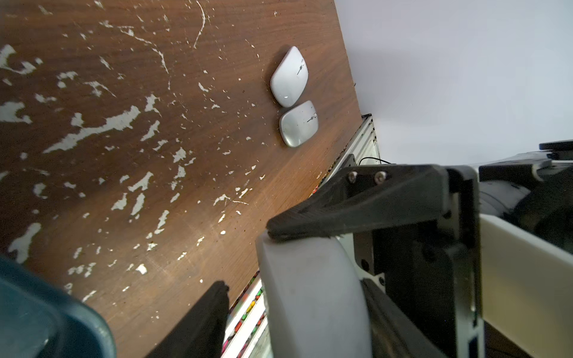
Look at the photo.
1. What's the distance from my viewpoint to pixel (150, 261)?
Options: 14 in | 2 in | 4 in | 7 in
7 in
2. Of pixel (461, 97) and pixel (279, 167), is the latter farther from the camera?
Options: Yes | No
No
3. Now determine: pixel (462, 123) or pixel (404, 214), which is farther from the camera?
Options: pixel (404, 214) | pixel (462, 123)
pixel (462, 123)
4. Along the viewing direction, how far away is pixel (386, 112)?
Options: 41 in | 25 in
25 in
